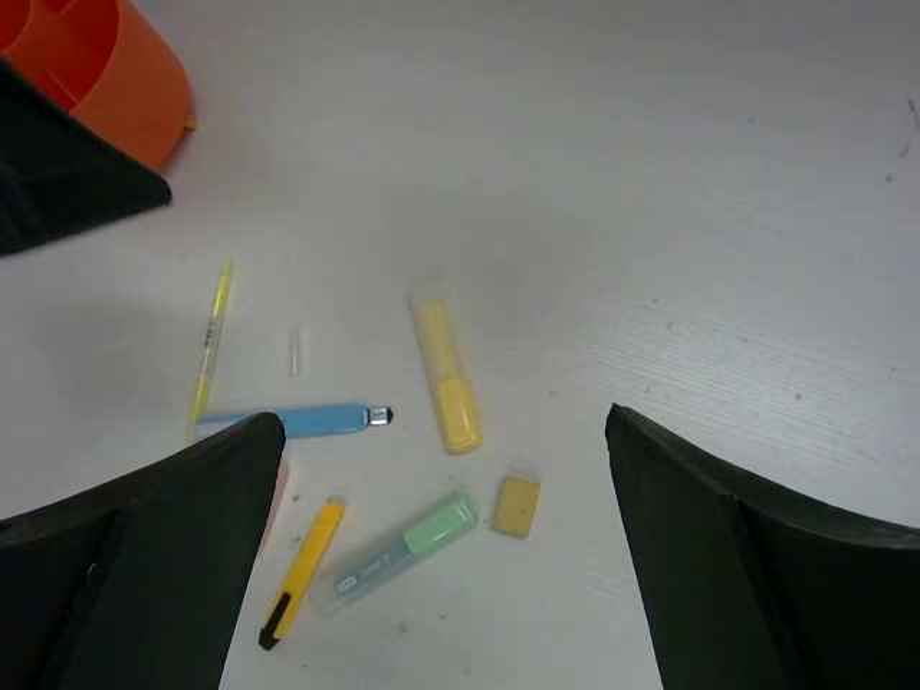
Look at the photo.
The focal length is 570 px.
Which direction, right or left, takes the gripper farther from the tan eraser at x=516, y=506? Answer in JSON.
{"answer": "left"}
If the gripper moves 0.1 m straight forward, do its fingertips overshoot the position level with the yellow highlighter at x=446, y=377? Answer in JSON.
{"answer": false}
